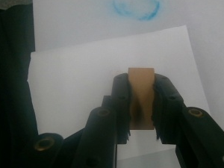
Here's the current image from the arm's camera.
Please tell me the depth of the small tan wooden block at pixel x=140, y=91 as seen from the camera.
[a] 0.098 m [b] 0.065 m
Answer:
[a]
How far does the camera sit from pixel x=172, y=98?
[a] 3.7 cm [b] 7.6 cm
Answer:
[b]
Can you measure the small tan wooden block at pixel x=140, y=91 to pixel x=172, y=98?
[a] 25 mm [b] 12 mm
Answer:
[a]
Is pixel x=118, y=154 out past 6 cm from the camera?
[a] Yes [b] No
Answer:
[a]
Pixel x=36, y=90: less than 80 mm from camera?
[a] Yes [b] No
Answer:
[b]
